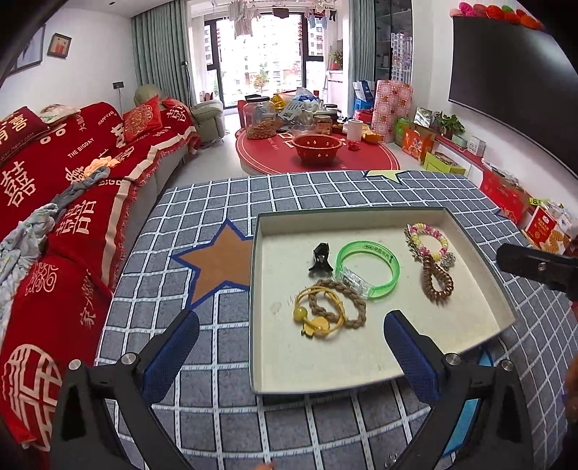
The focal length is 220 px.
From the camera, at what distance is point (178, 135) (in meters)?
1.493

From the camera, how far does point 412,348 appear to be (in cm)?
7.7

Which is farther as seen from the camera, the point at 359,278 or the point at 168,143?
the point at 168,143

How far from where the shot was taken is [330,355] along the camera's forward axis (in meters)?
0.181

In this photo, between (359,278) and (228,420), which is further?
(359,278)

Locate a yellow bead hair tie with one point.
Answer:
[318,316]

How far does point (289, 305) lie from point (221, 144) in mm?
2608

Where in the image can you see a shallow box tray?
(361,380)

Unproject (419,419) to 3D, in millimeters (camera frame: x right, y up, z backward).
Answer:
(112, -151, -127)

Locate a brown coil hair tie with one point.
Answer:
(437,282)

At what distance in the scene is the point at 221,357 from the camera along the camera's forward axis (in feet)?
0.604

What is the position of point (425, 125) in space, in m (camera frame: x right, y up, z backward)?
(1.542, 1.403, -1.958)

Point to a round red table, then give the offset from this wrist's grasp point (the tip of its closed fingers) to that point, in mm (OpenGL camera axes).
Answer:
(271, 155), offset (-80, 396, -695)

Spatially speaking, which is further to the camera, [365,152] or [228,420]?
[365,152]

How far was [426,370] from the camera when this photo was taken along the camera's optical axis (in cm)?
6.2

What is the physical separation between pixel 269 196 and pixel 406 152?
230.4 centimetres

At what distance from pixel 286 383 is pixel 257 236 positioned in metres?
0.167

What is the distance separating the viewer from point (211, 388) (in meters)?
0.161

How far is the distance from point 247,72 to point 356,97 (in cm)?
231.3

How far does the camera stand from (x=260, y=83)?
3536 mm

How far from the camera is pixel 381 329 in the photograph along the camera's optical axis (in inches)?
7.68

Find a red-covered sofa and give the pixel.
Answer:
[36, 202]

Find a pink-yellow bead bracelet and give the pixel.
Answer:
(430, 237)
